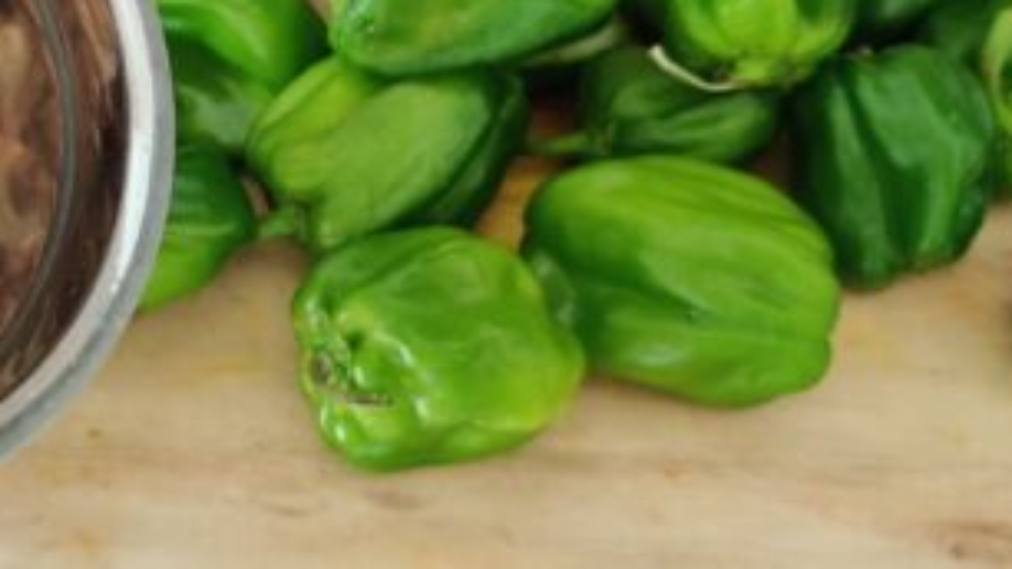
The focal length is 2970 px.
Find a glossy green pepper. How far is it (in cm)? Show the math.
Location: (686, 276)
Endpoints: (530, 206), (828, 342)
Size in pixels = √((828 - 530)² + (342 - 206)²) = 328 px
Physical size ≈ 8.2 cm
Depth = focal length · physical size / size in pixels = 2970 · 8.2 / 328 = 74.2 cm
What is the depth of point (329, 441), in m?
0.737
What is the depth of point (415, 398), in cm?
71.7
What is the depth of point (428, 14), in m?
0.752
